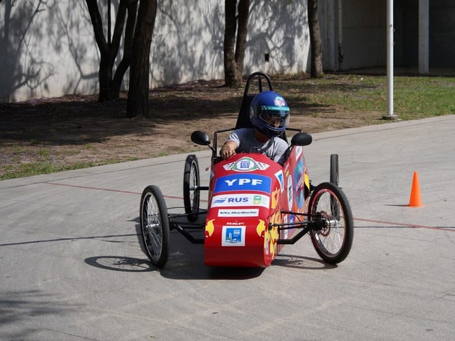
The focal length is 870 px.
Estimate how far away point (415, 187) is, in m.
9.430
